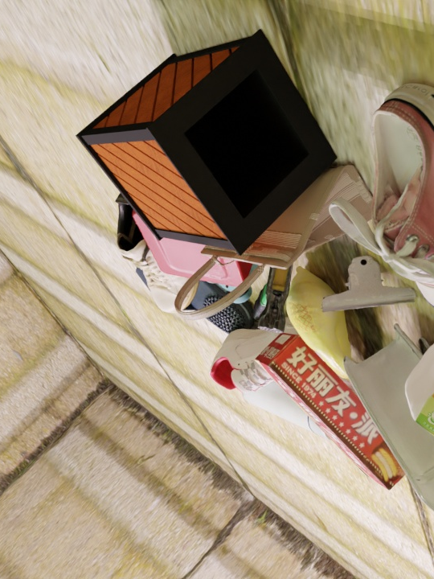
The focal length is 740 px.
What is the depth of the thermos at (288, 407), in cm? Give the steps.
Edge pixels: (242, 394), (324, 433)
True span across the line of sight ≈ 14.6 cm
Span in pixels = √((324 − 242)² + (433 − 394)²) = 91 px
Distance = focal length × true span ÷ span in pixels = 740 × 14.6 ÷ 91 = 118.7 cm
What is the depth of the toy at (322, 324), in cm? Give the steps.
Edge pixels: (293, 276), (348, 379)
True span across the line of sight ≈ 14.5 cm
Span in pixels = √((348 − 293)² + (379 − 276)²) = 117 px
Distance = focal length × true span ÷ span in pixels = 740 × 14.5 ÷ 117 = 91.7 cm
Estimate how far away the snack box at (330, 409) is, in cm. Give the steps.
Edge pixels: (271, 341), (403, 477)
True span across the line of sight ≈ 25.6 cm
Span in pixels = √((403 − 271)² + (477 − 341)²) = 190 px
Distance = focal length × true span ÷ span in pixels = 740 × 25.6 ÷ 190 = 99.7 cm
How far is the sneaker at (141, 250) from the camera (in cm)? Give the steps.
Edge pixels: (116, 199), (196, 291)
True span across the line of sight ≈ 17.8 cm
Span in pixels = √((196 − 116)² + (291 − 199)²) = 122 px
Distance = focal length × true span ÷ span in pixels = 740 × 17.8 ÷ 122 = 108.0 cm
